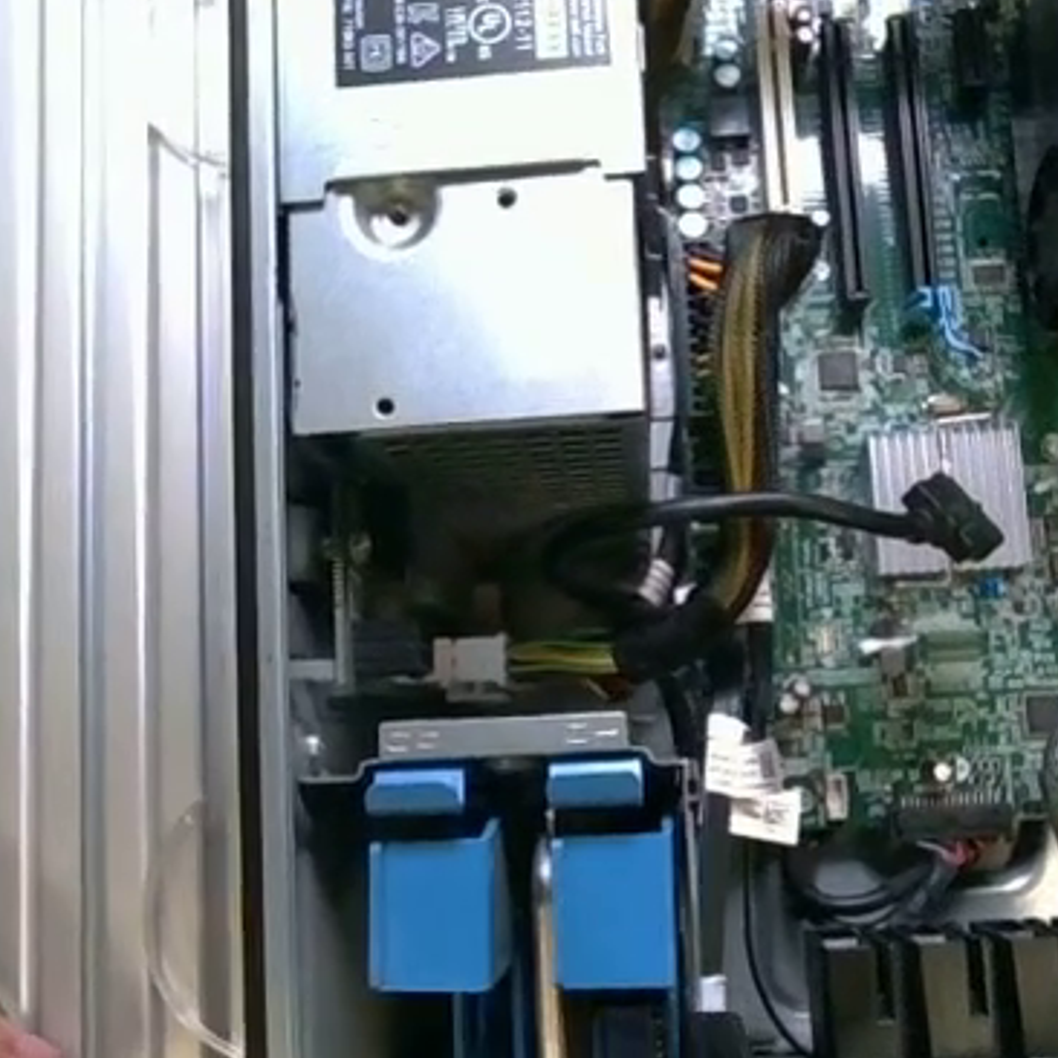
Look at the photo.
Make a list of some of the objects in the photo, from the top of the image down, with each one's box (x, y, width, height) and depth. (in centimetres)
- blue cable: [908, 283, 78, 78], 32.8 cm
- silver heatsink: [867, 419, 168, 159], 32.7 cm
- black power cable: [538, 474, 465, 208], 27.4 cm
- black power cable: [780, 838, 183, 93], 33.4 cm

